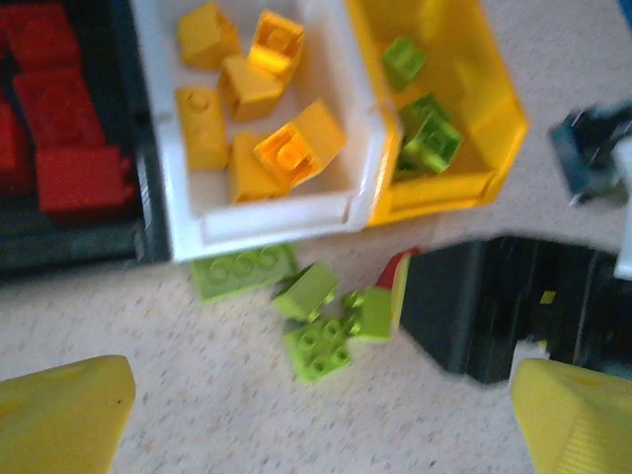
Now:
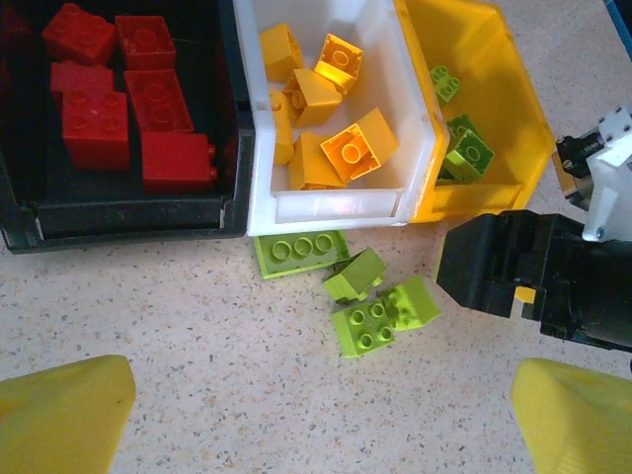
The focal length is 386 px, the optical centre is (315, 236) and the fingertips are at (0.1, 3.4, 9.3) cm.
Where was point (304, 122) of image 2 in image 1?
[244, 117]
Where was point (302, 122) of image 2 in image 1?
[241, 117]
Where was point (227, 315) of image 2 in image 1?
[162, 348]
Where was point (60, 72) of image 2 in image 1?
out of view
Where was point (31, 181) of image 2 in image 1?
out of view
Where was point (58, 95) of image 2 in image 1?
out of view
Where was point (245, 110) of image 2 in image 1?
[145, 123]
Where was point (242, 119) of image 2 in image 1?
[141, 136]
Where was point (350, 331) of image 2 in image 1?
[301, 355]
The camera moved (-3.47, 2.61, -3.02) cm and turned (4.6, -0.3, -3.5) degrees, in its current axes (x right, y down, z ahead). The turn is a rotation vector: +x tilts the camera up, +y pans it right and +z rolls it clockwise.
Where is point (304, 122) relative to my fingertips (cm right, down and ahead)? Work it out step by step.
In image 1: (244, 117)
Lens distortion: small
Corrected for the turn = (244, 117) rotated by (-4.6, 0.3, 3.5) degrees = (254, 146)
Disparity in x = 254 - 304 = -50 px
Pixels from centre = 254 - 315 = -61 px
Depth = (focal length · move right - pixels from centre · move ahead) / disparity = (386 · (-3.47) - (-61) · (-3.02)) / (-50) = (-1339.42 - 184.22) / (-50) = -1523.64 / (-50) = 30.5 cm
Right of the camera = (x - centre x) · depth / focal length = (304 - 315) · 30.5 / 386 = -0.9 cm
Down from the camera = (y - centre y) · depth / focal length = (122 - 236) · 30.5 / 386 = -9.0 cm
From the fingertips = (right, down, depth) - fingertips = (-0.9, -9.0, 30.5) - (0.1, 3.4, 9.3) = (-1.0, -12.4, 21.2) cm
Between the fingers? no
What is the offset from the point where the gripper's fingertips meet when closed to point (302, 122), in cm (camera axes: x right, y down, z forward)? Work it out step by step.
In image 1: (241, 117)
Lens distortion: small
Corrected for the turn = (241, 117) rotated by (-4.6, 0.3, 3.5) degrees = (251, 146)
Disparity in x = 251 - 302 = -51 px
Pixels from centre = 251 - 315 = -64 px
Depth = (focal length · move right - pixels from centre · move ahead) / disparity = (386 · (-3.47) - (-64) · (-3.02)) / (-51) = (-1339.42 - 193.28) / (-51) = -1532.7 / (-51) = 30.1 cm
Right of the camera = (x - centre x) · depth / focal length = (302 - 315) · 30.1 / 386 = -1.0 cm
Down from the camera = (y - centre y) · depth / focal length = (122 - 236) · 30.1 / 386 = -8.9 cm
From the fingertips = (right, down, depth) - fingertips = (-1.0, -8.9, 30.1) - (0.1, 3.4, 9.3) = (-1.1, -12.3, 20.8) cm
Between the fingers? no
